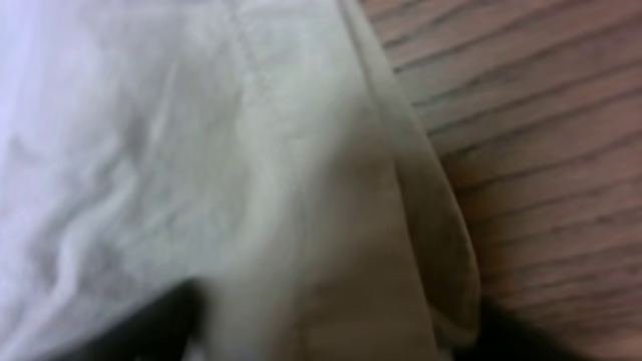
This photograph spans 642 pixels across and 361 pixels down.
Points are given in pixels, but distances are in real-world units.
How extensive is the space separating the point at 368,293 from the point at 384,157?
0.144 ft

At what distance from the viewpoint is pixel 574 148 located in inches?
3.57

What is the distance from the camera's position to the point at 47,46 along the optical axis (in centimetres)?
12.4

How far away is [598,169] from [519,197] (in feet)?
0.070

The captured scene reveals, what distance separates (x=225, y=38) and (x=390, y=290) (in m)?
0.100

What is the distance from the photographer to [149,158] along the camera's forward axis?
0.120 meters

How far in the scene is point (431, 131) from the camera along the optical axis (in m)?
0.099

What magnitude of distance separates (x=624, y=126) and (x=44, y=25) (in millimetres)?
196

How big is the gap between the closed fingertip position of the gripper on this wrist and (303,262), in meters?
0.016

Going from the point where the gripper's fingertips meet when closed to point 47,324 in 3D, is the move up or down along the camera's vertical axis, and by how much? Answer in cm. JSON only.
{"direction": "down", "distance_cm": 2.5}

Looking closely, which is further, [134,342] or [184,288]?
[184,288]

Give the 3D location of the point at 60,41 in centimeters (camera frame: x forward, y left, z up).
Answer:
(12.2, 9.8, 5.2)

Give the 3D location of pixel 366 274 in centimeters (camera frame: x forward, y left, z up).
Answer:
(10.5, -1.6, -3.1)

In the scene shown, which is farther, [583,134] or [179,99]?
[179,99]

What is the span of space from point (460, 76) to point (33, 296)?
0.183 metres

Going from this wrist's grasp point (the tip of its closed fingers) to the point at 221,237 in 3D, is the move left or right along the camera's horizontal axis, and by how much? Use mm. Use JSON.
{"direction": "left", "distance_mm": 34}

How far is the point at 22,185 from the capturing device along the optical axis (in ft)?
0.437

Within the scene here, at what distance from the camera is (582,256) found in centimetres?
9.1

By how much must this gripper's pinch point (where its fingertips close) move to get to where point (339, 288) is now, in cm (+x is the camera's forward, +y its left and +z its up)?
(1.2, -0.7, -0.1)

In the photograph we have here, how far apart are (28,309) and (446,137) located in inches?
6.96

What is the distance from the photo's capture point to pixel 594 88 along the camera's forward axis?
89 millimetres

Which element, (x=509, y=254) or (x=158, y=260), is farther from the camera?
(x=158, y=260)

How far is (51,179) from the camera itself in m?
0.130

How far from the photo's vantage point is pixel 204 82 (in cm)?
11.3

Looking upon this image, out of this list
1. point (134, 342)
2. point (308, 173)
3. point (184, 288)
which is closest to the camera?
point (134, 342)

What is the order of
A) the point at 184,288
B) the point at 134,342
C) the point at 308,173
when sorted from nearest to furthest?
the point at 134,342 → the point at 184,288 → the point at 308,173

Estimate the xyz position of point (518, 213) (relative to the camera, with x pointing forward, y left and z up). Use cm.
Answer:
(9.4, -5.8, -1.0)
